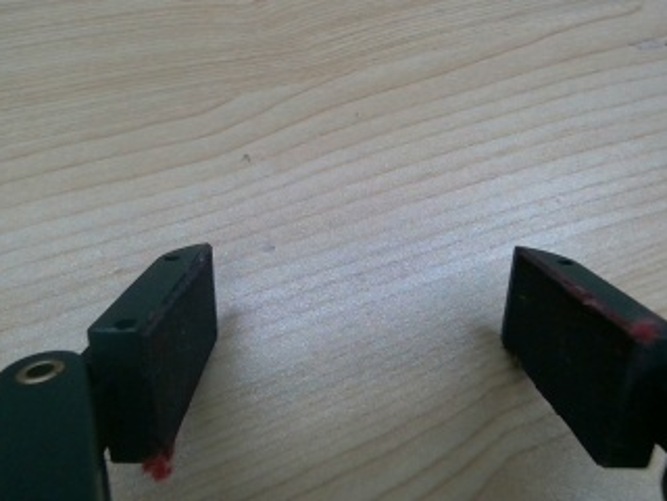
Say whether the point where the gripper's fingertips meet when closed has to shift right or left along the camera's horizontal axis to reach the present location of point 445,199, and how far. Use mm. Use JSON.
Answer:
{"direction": "right", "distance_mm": 25}

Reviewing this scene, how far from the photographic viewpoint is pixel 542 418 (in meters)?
0.098

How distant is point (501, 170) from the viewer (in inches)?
5.19

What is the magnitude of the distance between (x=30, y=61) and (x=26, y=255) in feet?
0.259

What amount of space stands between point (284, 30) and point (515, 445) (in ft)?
0.485

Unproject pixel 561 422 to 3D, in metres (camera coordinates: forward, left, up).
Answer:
(0.098, -0.049, -0.037)

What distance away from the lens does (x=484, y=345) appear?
0.106 meters

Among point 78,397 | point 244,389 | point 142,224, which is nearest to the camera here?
point 78,397

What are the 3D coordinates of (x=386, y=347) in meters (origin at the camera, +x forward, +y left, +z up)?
(0.105, -0.012, -0.023)

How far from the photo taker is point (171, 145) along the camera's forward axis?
0.437ft

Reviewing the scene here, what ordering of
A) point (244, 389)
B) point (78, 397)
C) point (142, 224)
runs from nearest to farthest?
point (78, 397) → point (244, 389) → point (142, 224)

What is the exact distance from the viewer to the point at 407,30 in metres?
0.162

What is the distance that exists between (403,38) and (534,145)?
0.061 metres

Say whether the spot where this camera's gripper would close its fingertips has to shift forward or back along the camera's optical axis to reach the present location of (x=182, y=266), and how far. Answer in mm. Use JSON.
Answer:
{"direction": "back", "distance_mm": 34}

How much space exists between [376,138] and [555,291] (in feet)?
0.250

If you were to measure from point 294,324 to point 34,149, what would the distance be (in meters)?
0.097

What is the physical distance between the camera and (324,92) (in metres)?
0.145

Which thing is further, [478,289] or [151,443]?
[478,289]

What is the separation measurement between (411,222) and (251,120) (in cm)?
5.9

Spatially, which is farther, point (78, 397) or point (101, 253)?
point (101, 253)

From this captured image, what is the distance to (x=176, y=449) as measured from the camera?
3.64 inches

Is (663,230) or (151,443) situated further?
(663,230)

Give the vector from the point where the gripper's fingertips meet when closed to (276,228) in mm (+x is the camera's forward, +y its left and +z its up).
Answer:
(7, 21, 12)

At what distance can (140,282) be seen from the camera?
0.239 feet

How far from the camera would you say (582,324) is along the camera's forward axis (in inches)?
2.78

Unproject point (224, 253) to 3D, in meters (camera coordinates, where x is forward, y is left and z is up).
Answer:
(0.116, 0.028, -0.001)

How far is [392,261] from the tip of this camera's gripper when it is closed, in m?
0.011
